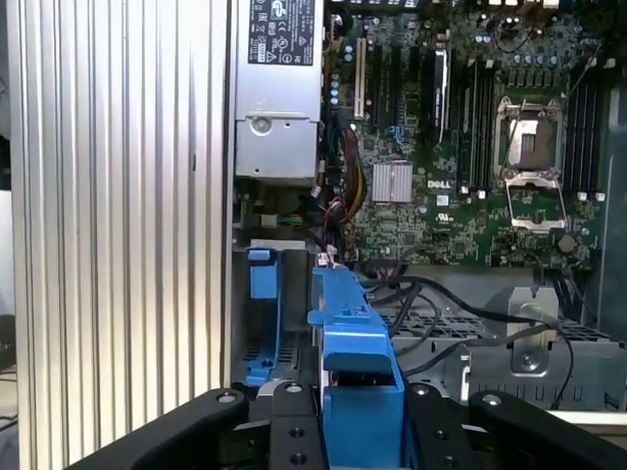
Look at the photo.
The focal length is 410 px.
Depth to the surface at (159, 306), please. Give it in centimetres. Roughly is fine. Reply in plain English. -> 50 cm or so.
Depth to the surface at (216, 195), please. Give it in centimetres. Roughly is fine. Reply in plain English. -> 50 cm or so.
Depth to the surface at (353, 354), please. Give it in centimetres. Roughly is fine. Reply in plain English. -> 11 cm or so.
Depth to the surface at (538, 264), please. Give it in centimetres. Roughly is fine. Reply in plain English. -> 48 cm or so.
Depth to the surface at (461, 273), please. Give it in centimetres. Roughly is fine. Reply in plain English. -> 48 cm or so.
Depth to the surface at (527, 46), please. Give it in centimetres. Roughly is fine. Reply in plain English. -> 46 cm or so.
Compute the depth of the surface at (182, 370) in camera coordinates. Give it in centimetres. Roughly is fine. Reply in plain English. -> 51 cm, roughly.
